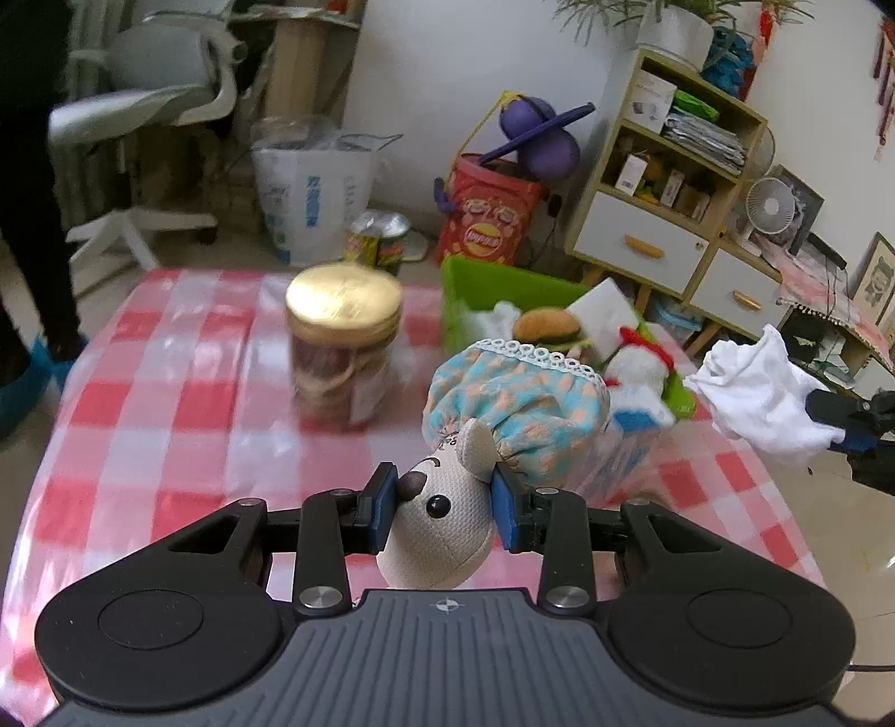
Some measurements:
**Question:** Is the x-value of the plush burger larger than that of the gold lid in the image?
**Answer:** Yes

**Question:** If the only one of the grey plush mouse and the plush burger left unmoved is the one nearest the lens, is the grey plush mouse left unmoved?
**Answer:** Yes

**Question:** If you slide a card upward over the picture from the bottom, which of the gold lid or the grey plush mouse disappears sooner?
**Answer:** The grey plush mouse

**Question:** Seen by the camera, which item is not farther left, the plush burger or the gold lid?
**Answer:** The plush burger

